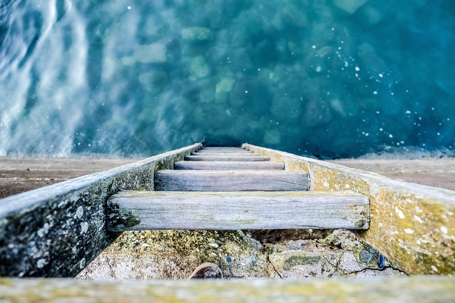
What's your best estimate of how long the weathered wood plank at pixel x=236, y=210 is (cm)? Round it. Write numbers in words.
forty-two centimetres
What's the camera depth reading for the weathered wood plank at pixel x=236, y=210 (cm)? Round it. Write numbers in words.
forty centimetres
